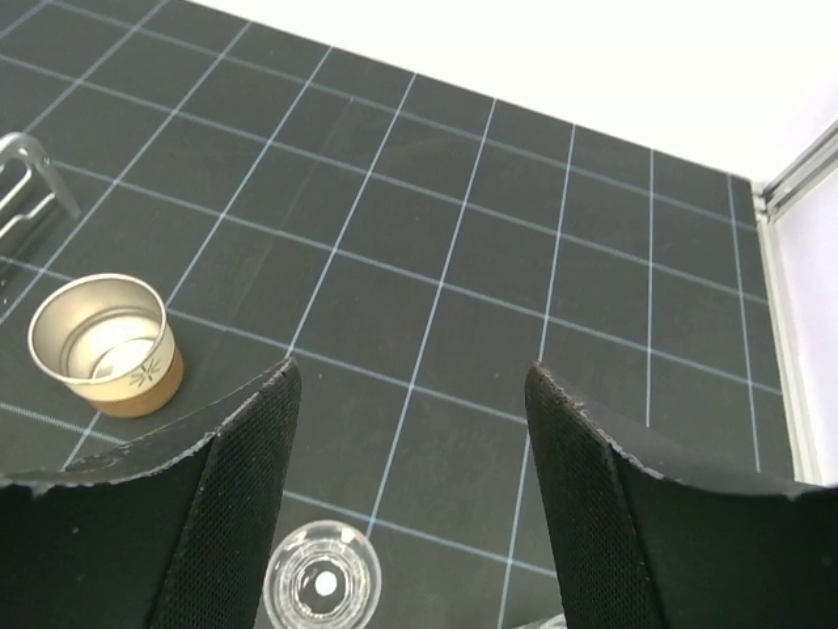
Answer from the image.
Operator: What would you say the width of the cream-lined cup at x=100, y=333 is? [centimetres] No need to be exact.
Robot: 10 centimetres.
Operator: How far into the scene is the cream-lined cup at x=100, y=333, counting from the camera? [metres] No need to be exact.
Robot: 0.37 metres.
